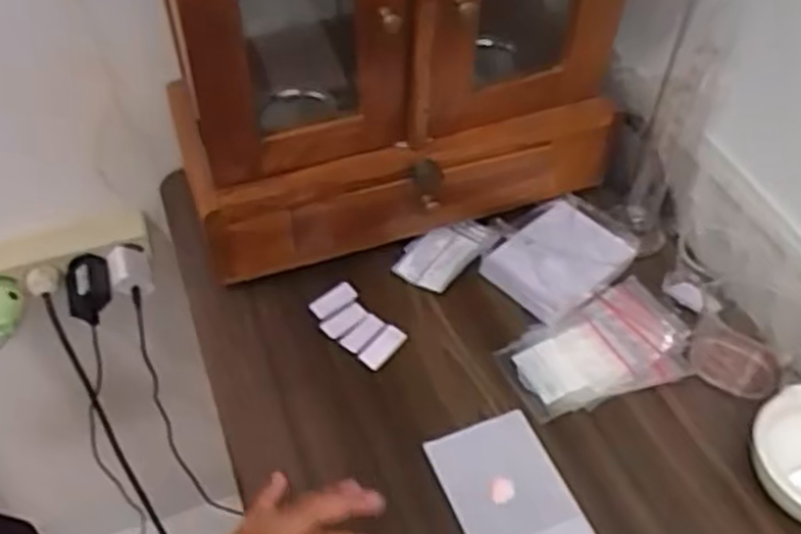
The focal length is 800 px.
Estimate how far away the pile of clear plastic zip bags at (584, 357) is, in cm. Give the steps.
Opposite edges: (524, 402), (679, 316)
Real size ≈ 14.5 cm
Apparent size = √((679 - 524)² + (402 - 316)²) = 177 px
Depth = focal length · real size / apparent size = 800 · 14.5 / 177 = 65.5 cm
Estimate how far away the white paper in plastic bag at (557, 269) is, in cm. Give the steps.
Opposite edges: (479, 269), (636, 242)
Real size ≈ 14.3 cm
Apparent size = √((636 - 479)² + (269 - 242)²) = 159 px
Depth = focal length · real size / apparent size = 800 · 14.3 / 159 = 71.9 cm
